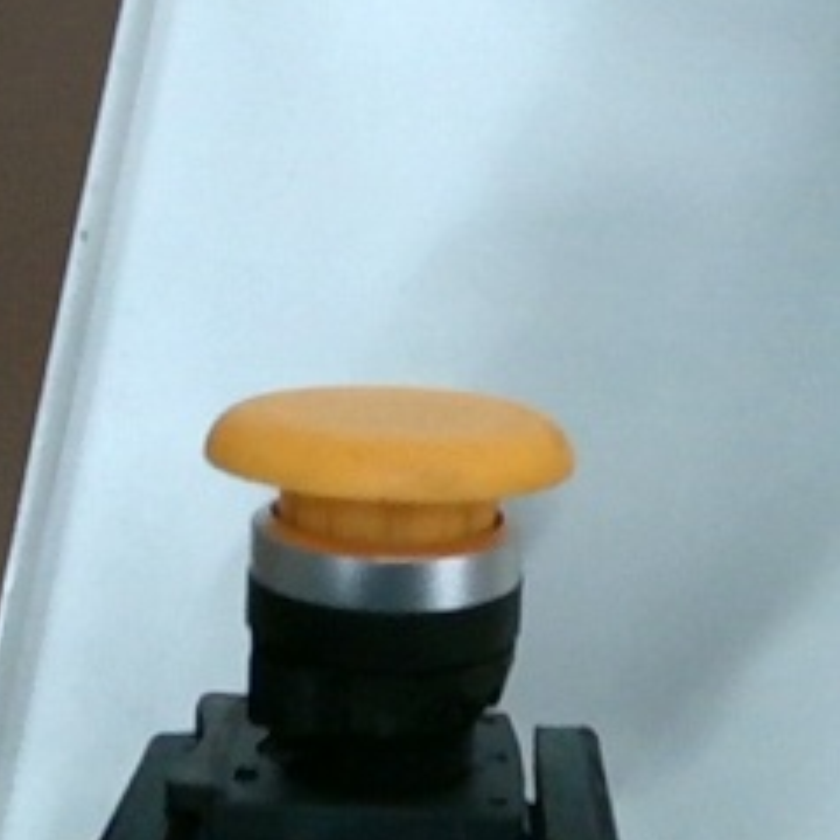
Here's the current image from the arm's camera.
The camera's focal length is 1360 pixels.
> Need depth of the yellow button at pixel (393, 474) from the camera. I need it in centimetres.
13.8
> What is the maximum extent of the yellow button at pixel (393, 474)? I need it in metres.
0.036
